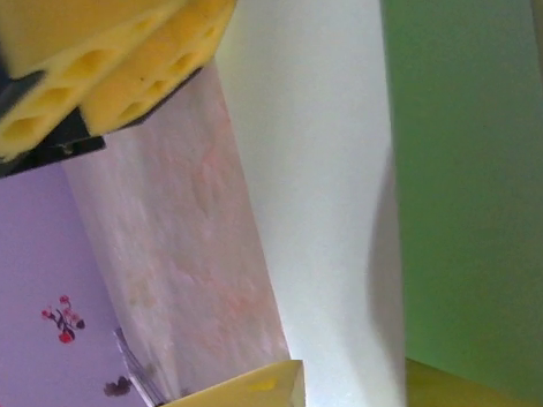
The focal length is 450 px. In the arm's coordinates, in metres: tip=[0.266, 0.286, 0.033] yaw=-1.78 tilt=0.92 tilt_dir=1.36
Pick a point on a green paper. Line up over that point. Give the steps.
Green paper: pixel (488, 307)
Spot straight below the gripper: (397, 345)
Error right in the image ~ 0.018 m
Error up in the image ~ 0.019 m
Image right, in the arm's axes = (cos(yaw), sin(yaw)) = (cos(-1.78), sin(-1.78)) = (-0.208, -0.978)
Image up, in the arm's axes = (-sin(yaw), cos(yaw)) = (0.978, -0.208)
Move = error right * image right + error up * image up = 0.018 * (-0.208, -0.978) + 0.019 * (0.978, -0.208) = (0.015, -0.022) m
New position = tip + move = (0.266, 0.286) + (0.015, -0.022) = (0.281, 0.264) m
Length of the move = sqrt(0.015**2 + (-0.022)**2) = 0.027 m
Lined up before moving (within 0.02 m)? 0.027 >= 0.02, so no
